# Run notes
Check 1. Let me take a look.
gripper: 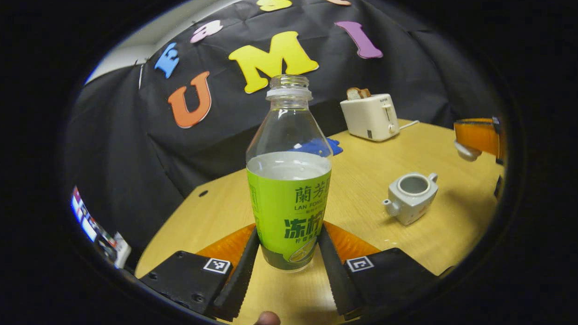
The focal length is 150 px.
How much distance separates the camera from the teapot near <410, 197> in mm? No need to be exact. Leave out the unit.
120
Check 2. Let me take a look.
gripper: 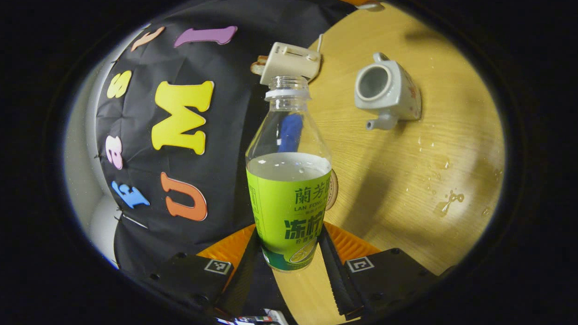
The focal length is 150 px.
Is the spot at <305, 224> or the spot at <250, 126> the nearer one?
spot at <305, 224>
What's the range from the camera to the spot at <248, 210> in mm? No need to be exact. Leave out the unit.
665
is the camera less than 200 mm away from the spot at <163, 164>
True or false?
False.
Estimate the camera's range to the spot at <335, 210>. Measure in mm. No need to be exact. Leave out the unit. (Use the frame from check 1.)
231
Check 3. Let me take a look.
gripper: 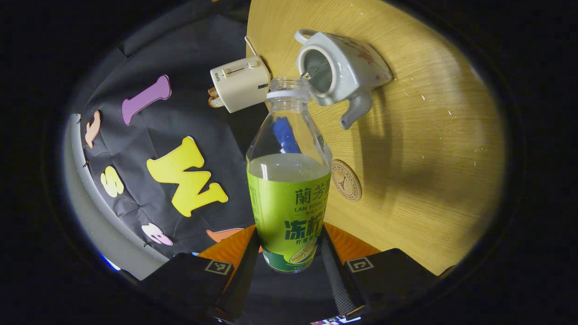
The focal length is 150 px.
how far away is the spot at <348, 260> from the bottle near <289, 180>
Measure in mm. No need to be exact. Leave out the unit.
67
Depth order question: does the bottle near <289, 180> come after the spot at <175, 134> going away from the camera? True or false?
False.
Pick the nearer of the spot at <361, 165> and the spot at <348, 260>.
spot at <348, 260>
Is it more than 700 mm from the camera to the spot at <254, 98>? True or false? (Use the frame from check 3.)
False.
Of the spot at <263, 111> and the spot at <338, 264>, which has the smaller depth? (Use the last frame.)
spot at <338, 264>
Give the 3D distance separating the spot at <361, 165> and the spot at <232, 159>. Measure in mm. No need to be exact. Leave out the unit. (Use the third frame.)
454
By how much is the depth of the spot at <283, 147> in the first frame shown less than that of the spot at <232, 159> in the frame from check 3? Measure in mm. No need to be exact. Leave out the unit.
438
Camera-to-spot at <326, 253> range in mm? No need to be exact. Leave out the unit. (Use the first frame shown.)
91
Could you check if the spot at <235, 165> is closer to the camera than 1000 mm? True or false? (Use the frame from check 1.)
True.
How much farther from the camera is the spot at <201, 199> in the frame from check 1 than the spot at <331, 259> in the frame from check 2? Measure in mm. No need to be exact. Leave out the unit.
403
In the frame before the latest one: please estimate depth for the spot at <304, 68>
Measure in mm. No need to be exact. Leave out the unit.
315
